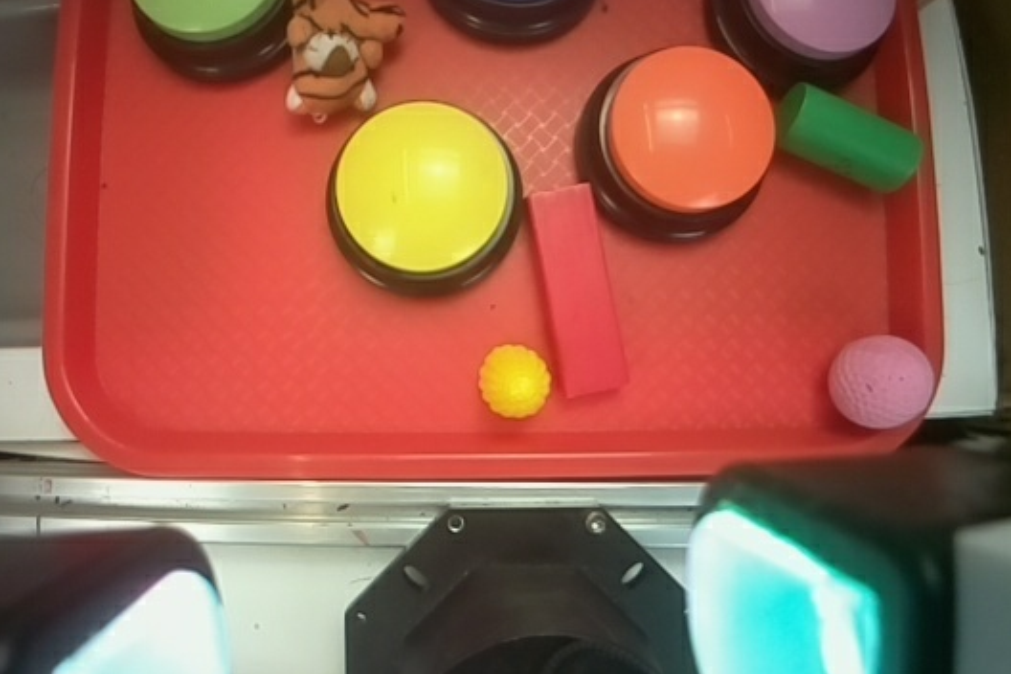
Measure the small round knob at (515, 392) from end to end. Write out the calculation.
True size ≈ 3.2 cm
Opposite edges: (515, 345), (515, 418)
Size in pixels = 418 - 345 = 73 px
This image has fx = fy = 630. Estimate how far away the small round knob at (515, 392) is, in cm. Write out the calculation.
Depth = focal length × true size / size in pixels = 630 × 3.2 / 73 = 27.6 cm
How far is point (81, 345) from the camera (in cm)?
27.6
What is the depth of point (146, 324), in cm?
28.3
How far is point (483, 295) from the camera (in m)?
0.288
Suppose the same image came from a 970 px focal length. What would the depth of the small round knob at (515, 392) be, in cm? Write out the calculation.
Depth = focal length × true size / size in pixels = 970 × 3.2 / 73 = 42.5 cm
